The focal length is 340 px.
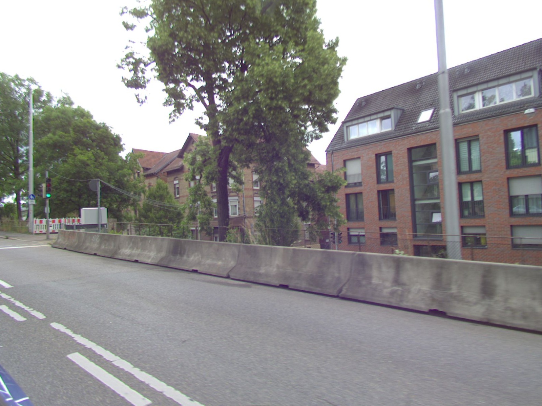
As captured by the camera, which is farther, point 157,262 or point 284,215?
point 284,215

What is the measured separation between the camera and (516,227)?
20.0 meters

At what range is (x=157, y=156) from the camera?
57531 millimetres

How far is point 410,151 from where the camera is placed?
2468 centimetres

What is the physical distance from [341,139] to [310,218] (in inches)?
670

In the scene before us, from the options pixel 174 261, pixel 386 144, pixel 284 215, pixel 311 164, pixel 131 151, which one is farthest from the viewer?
pixel 131 151

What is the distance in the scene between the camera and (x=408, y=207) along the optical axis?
24.3 meters

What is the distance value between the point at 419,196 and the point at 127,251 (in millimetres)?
21379

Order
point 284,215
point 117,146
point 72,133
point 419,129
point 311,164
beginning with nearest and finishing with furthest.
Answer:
point 284,215
point 311,164
point 419,129
point 72,133
point 117,146

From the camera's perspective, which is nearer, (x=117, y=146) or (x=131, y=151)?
(x=117, y=146)

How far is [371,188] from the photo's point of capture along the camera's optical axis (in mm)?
26385

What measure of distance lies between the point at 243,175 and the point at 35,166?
20.5 meters

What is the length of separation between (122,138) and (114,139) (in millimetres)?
717

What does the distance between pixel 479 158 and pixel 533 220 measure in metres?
4.55

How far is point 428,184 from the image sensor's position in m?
26.9

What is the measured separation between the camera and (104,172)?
2675 centimetres

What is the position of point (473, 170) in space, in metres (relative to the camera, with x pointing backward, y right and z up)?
(-21.73, 12.80, 2.02)

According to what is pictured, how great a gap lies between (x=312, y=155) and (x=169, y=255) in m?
6.80

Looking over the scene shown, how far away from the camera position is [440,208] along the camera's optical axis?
27913 millimetres

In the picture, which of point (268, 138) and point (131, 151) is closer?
point (268, 138)

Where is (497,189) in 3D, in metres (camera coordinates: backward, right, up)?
(-20.52, 13.48, 0.79)

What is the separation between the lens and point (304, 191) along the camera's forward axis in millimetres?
12704

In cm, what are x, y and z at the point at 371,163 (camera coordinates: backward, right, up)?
(-2639, 775, 301)
